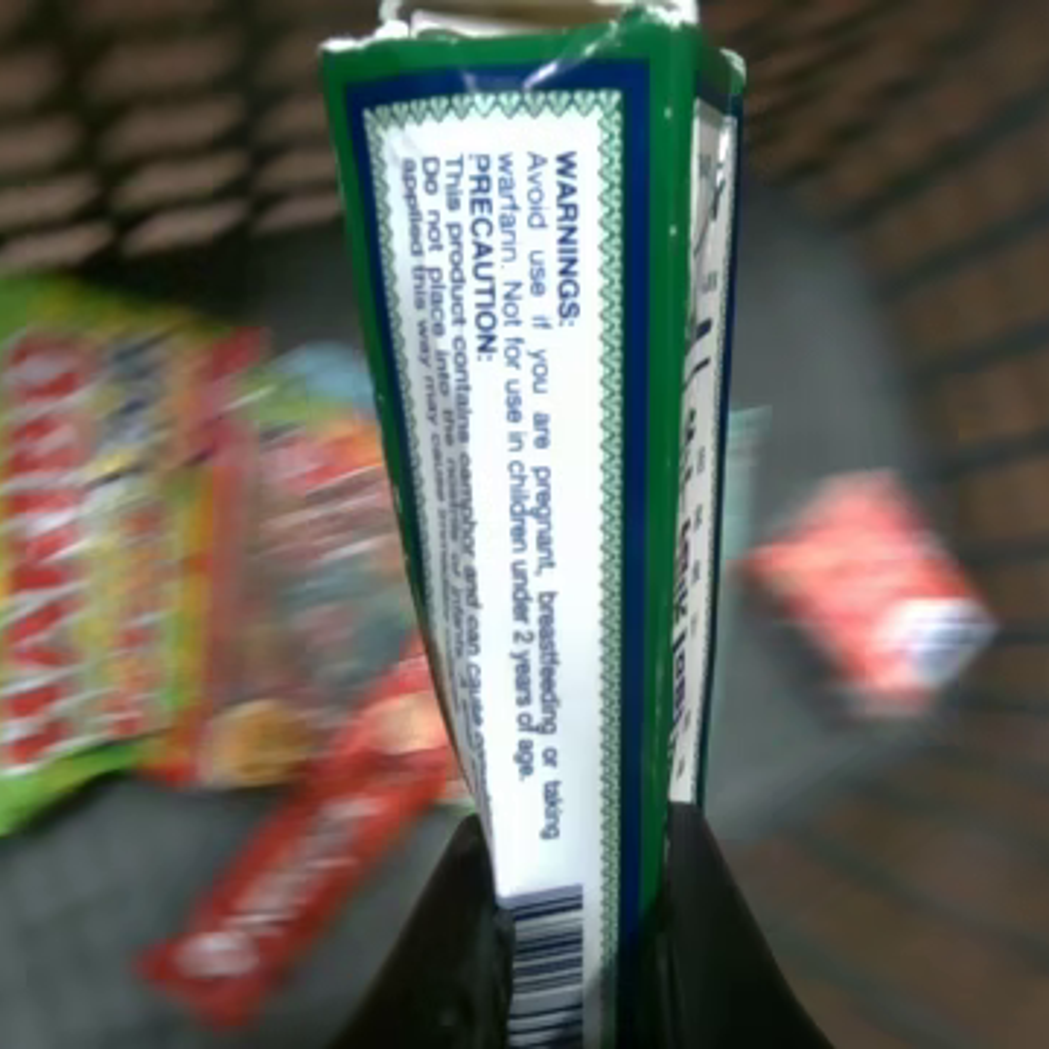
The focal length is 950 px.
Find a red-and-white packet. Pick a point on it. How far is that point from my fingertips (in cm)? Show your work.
Where the fingertips would meet: pixel (580, 861), depth ≈ 9.5 cm
Red-and-white packet: pixel (861, 572), depth ≈ 33.1 cm
Ahead = object depth − fingertip depth = 33.1 − 9.5 = 23.6 cm
Right of the fingertips ≈ 9.6 cm
Down from the fingertips ≈ -1.8 cm
Total distance = √(ahead² + right² + down²) = √(23.6² + 9.6² + (-1.8)²) = 25.5 cm
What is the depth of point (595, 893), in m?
0.073
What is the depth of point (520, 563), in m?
0.064
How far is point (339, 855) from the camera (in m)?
0.266
